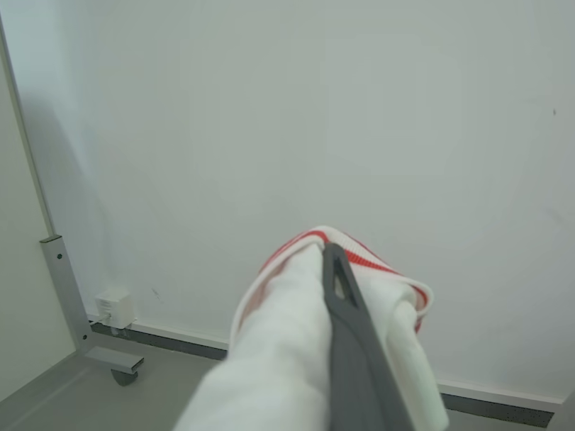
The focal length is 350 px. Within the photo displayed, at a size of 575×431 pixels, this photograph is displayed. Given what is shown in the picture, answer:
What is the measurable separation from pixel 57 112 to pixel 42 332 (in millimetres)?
538

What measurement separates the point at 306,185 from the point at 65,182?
2.320 feet

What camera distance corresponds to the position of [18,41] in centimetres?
90.7

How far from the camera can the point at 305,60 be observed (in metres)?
0.618

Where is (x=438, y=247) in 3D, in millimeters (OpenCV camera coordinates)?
(274, 57, 604)

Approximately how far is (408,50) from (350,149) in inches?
7.25

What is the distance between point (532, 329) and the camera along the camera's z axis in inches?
22.36

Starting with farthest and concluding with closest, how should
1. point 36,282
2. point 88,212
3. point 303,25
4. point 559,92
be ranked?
point 88,212 > point 36,282 > point 303,25 > point 559,92

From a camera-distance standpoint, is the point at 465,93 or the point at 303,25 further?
the point at 303,25

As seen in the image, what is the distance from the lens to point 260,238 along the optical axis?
30.25 inches

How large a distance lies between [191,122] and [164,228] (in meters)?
0.277

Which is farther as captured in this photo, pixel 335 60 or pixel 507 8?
pixel 335 60

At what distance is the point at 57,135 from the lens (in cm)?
95.0

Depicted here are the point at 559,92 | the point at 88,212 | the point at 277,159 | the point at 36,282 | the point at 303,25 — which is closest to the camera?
the point at 559,92

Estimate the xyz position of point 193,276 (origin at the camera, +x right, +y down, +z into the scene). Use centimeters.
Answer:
(-23.3, 15.4, 88.8)

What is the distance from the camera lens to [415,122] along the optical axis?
565 millimetres

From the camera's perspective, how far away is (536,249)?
53.2cm

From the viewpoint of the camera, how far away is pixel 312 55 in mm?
610

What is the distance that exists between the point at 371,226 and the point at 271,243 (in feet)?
0.746

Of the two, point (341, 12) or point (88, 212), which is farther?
point (88, 212)

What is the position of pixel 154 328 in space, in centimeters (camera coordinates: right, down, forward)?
(-37.5, 32.0, 100.0)

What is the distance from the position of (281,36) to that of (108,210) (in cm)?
64.0

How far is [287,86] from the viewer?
0.647m
